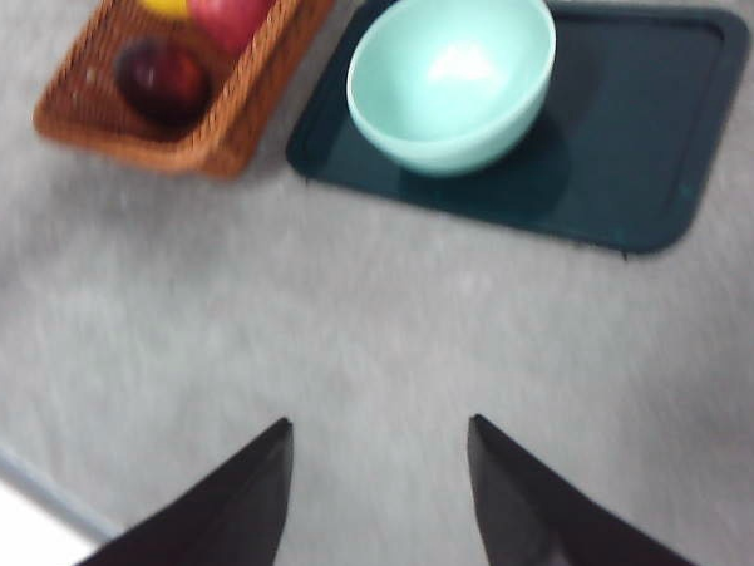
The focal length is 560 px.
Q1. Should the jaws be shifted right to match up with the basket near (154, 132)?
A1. No

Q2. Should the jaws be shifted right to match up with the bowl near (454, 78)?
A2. Yes

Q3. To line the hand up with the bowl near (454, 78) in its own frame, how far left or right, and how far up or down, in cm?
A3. Move 5.1 centimetres right and 7.3 centimetres up.

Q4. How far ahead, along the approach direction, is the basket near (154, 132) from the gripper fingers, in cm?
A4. Looks like 38.8 centimetres.

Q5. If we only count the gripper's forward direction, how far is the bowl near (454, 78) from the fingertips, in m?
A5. Roughly 0.303 metres ahead of the tips.

